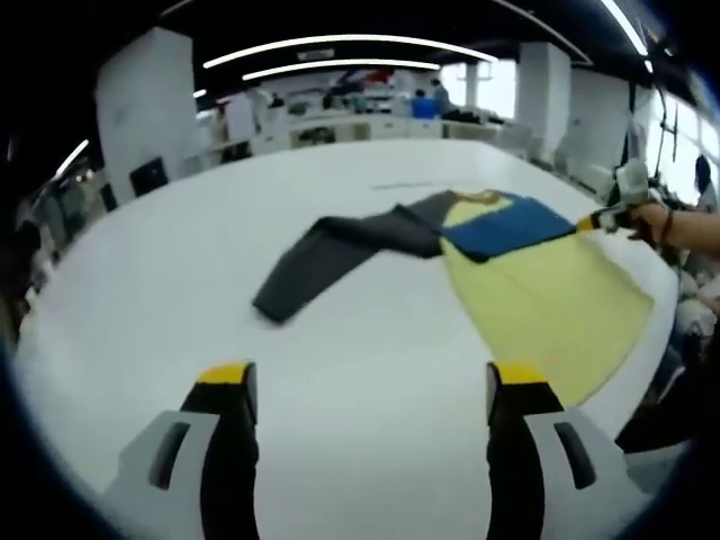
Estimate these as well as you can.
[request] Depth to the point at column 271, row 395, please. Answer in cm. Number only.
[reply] 17
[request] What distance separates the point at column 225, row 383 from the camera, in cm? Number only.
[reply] 8
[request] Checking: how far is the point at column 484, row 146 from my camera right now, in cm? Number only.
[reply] 97
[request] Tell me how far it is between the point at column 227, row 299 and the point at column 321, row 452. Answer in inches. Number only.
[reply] 8
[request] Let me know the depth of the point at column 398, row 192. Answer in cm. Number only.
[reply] 47
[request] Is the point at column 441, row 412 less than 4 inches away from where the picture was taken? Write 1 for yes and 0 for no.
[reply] 0
